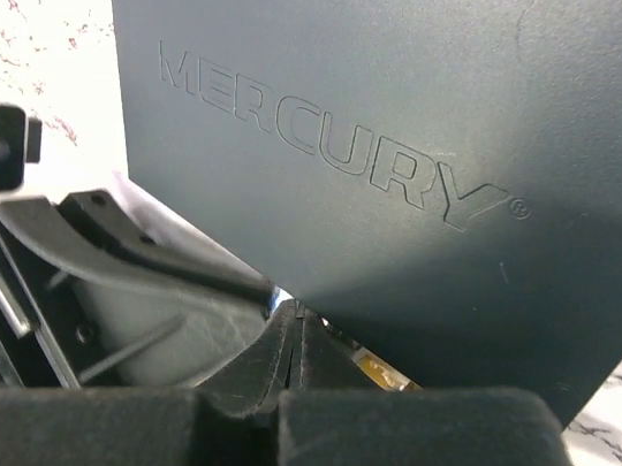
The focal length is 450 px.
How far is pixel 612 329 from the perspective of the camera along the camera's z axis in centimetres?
7.5

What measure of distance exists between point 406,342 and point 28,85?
0.275 meters

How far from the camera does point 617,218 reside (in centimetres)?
6.9

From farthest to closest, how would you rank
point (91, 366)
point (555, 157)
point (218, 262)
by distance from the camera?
1. point (218, 262)
2. point (91, 366)
3. point (555, 157)

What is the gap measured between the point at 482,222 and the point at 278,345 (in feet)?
0.166

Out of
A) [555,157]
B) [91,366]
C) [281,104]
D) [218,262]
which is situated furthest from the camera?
[218,262]

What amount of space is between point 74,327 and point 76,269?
2.4 centimetres

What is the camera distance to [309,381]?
0.079 meters

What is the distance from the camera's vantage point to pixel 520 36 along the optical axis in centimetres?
7.0

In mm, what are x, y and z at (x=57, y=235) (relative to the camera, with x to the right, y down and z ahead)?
(-98, 1, 175)

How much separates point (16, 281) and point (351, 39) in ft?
0.504

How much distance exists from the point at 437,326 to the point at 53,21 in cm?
23.0

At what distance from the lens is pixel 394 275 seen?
4.02 inches

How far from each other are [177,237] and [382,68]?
15.2cm

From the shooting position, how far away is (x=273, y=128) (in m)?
0.112

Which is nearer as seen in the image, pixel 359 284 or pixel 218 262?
pixel 359 284

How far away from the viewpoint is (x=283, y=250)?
12.5 cm

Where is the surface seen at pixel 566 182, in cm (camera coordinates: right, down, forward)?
(4.1, -0.8, 7.2)

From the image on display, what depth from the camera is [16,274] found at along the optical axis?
0.169 metres

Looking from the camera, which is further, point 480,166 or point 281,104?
point 281,104

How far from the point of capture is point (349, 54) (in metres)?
0.091

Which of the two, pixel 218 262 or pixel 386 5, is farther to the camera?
pixel 218 262

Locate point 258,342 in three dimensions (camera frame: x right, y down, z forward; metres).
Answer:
(-0.012, 0.025, 0.104)
